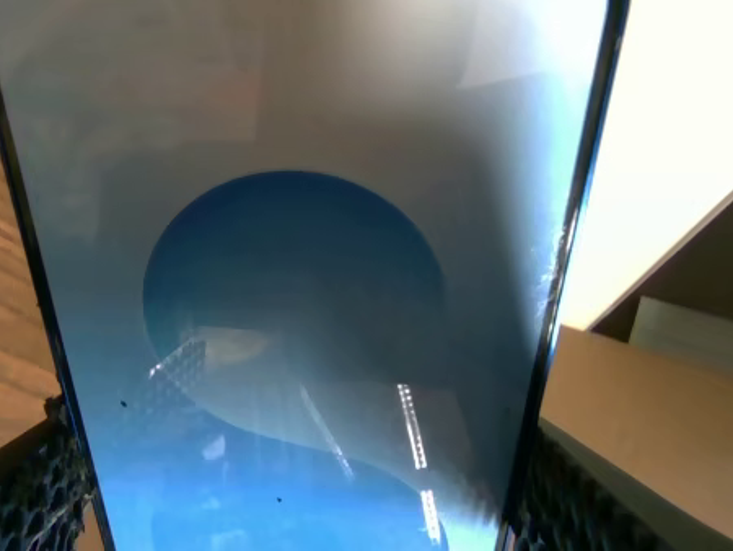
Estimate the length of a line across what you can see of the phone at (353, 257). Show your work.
Actual size ~ 7.5 cm
Edges: (28, 257), (566, 257)
Size in pixels = 566 - 28 = 538 px
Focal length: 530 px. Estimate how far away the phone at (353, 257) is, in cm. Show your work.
Distance = focal length * actual size / size in pixels = 530 * 7.5 / 538 = 7.4 cm
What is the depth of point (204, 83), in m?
0.07
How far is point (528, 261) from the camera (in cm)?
7.2
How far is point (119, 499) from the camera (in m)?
0.09
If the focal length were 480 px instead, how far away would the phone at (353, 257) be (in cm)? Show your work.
Distance = focal length * actual size / size in pixels = 480 * 7.5 / 538 = 6.7 cm
